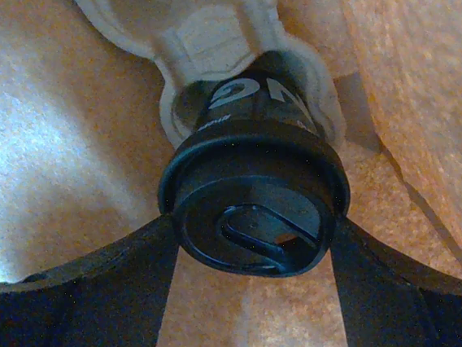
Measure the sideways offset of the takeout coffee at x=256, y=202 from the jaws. right 0.2 cm
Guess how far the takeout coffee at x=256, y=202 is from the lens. 12.6 cm
